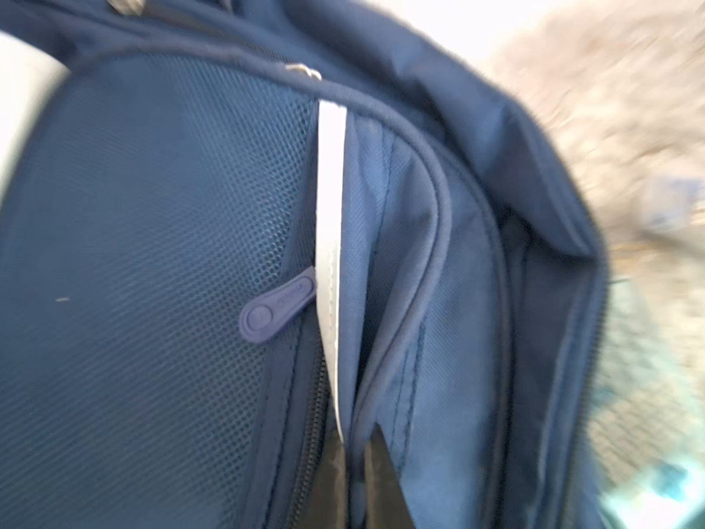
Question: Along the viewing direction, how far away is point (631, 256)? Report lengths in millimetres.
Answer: 194 millimetres

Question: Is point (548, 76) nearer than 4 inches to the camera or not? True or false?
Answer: false

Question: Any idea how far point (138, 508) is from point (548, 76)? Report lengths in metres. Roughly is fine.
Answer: 0.31 metres

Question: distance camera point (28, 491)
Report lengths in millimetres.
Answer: 101 millimetres

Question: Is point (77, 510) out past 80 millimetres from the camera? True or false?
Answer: true

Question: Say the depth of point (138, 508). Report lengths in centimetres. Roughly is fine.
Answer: 10 centimetres

